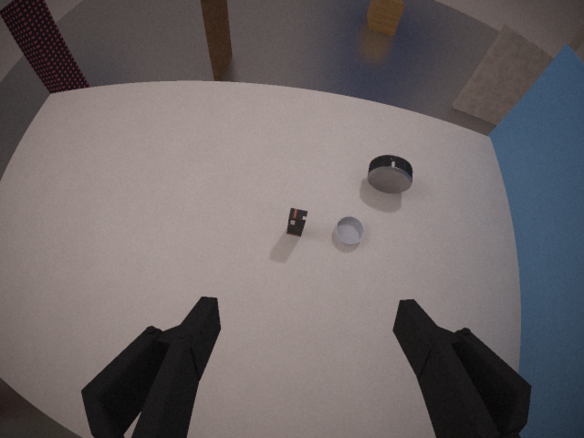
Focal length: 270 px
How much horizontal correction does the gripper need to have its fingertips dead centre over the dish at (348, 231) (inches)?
7.3
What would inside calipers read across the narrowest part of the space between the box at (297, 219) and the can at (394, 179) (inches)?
5.9
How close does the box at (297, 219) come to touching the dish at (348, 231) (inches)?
2.2
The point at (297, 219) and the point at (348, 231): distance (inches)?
4.8
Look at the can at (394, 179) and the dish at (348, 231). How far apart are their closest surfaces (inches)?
3.1
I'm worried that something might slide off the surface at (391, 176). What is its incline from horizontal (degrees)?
90
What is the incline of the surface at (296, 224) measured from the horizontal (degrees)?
90
